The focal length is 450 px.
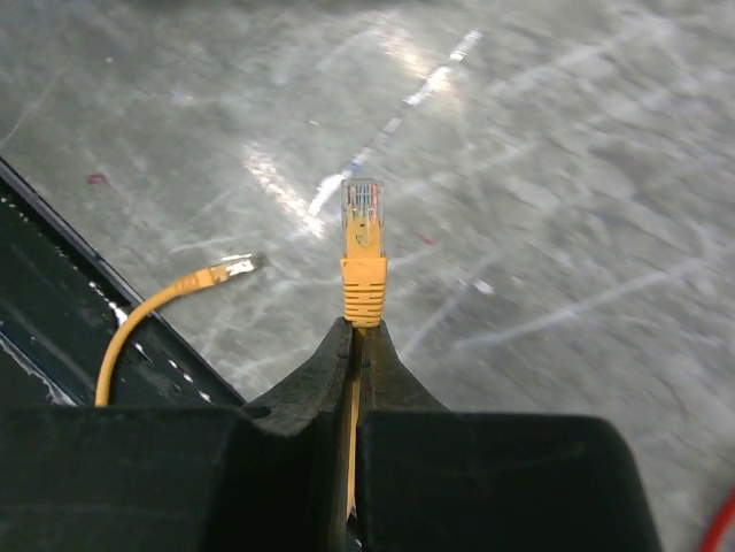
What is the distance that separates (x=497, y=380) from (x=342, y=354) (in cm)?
13.8

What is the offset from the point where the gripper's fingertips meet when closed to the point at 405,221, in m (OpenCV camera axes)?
(0.019, -0.043, 0.066)

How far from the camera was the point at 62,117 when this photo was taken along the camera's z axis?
0.230 m

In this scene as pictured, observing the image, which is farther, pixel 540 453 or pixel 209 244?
pixel 209 244

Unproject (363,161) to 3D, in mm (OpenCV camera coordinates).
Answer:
(-6, -53, 213)

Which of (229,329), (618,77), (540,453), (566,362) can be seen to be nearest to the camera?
(540,453)

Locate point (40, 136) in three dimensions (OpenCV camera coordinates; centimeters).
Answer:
(-17.5, -7.2, 23.4)

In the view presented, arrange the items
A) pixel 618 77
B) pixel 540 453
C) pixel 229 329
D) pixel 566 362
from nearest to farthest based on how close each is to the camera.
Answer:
pixel 540 453
pixel 618 77
pixel 566 362
pixel 229 329

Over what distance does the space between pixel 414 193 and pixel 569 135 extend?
73 mm

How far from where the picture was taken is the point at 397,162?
21.1 cm

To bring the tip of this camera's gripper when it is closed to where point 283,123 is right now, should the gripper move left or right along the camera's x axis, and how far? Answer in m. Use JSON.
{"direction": "left", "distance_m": 0.039}

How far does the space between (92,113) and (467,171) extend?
19.1cm

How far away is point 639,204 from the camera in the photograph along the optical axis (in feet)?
0.655

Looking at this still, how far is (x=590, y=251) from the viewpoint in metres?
0.206

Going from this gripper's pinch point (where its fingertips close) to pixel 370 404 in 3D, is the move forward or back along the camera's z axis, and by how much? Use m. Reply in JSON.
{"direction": "back", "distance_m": 0.070}

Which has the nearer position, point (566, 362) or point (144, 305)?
point (566, 362)

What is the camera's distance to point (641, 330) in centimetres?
20.9

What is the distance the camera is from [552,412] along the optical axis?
0.222m

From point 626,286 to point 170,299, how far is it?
0.227 metres

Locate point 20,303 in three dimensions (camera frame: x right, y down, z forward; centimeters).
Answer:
(-19.9, 1.6, 25.0)

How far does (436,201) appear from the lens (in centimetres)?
21.2

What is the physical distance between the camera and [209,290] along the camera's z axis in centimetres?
23.6

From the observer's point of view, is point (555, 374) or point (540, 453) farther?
point (555, 374)

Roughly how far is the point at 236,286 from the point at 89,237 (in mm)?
86

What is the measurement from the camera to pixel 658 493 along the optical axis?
0.729ft

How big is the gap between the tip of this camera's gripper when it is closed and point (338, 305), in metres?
0.079

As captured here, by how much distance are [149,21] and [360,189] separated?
17.0 cm
